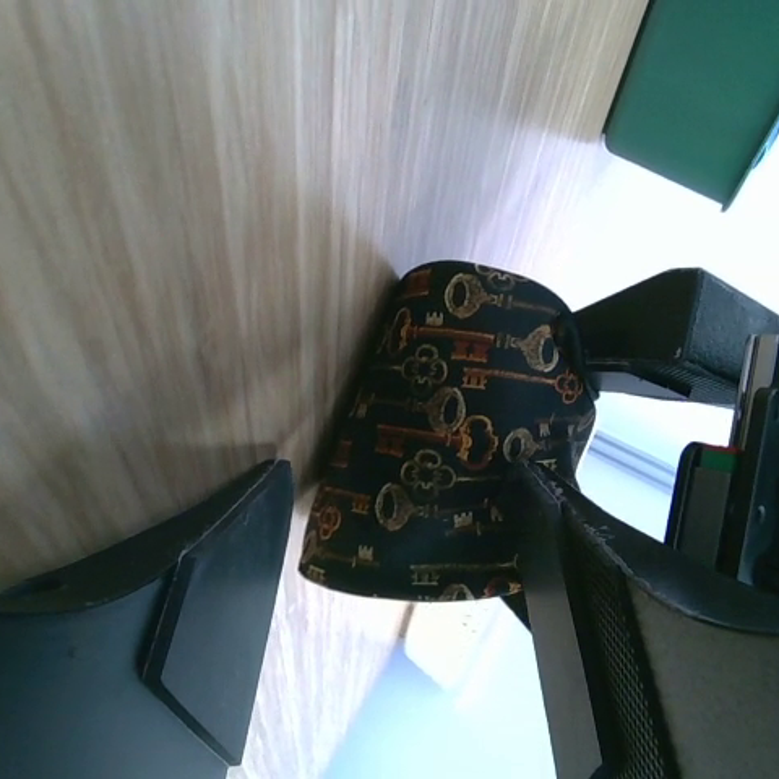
sideways alignment to the green tray at pixel <716, 72>: Right by 159 mm.
depth at the green tray at pixel <716, 72>: 323 mm.
